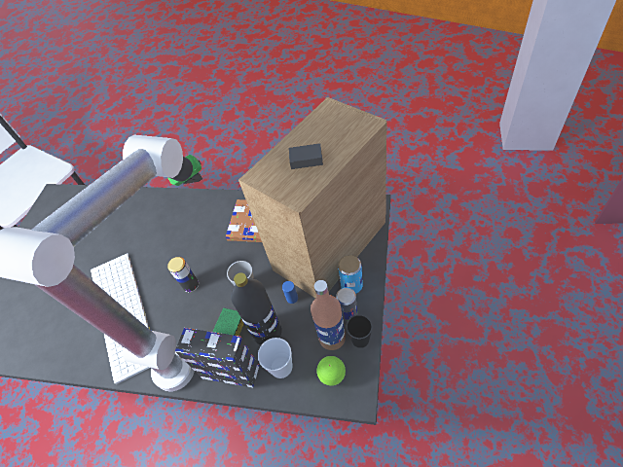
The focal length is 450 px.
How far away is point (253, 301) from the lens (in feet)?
3.569

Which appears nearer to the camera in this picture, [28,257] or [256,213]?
[28,257]

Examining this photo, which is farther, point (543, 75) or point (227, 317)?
point (543, 75)

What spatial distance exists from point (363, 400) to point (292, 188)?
22.84 inches

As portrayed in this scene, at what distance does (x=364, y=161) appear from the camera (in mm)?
1140

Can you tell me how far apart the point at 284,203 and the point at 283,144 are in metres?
0.198

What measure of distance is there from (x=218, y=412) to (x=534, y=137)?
2.181 metres

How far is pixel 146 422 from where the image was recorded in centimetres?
193.9

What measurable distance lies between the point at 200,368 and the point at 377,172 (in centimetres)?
70.7

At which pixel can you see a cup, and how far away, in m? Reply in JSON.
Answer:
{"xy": [275, 357], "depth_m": 1.246}

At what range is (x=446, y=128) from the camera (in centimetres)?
276.3

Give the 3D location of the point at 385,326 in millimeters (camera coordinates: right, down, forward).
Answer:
(344, 429, 2058)

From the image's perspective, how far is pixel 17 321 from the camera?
1.438 m

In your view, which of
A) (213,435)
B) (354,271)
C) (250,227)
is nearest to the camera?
(354,271)

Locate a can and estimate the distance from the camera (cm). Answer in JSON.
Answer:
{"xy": [350, 272], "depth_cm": 124.5}

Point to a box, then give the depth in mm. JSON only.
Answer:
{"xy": [218, 356], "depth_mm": 1058}

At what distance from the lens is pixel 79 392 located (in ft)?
6.756

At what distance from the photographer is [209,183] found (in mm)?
2746

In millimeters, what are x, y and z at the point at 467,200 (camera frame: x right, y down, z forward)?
(847, -177, 2419)

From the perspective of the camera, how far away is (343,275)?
126.3 centimetres
